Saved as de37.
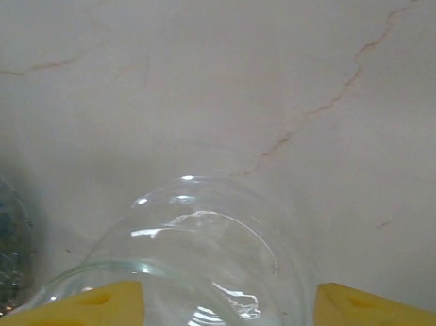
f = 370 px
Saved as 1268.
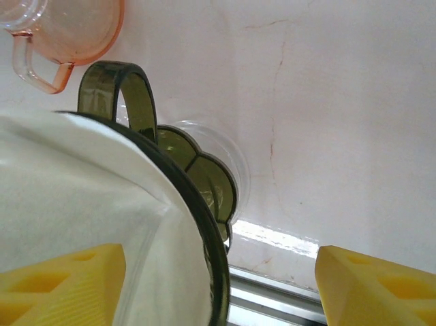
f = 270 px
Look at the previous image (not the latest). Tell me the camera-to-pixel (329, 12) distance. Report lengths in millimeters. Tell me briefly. The camera is 171 mm from pixel (329, 12).
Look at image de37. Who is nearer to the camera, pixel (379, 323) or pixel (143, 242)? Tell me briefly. Should be pixel (379, 323).
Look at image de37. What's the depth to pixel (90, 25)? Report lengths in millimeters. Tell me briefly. I'd say 199 mm.
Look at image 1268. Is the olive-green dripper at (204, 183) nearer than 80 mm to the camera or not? no
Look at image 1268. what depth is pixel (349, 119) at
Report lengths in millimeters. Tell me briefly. The camera is 226 mm from pixel (349, 119).
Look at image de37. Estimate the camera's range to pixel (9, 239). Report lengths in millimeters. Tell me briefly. The camera is 191 mm from pixel (9, 239).
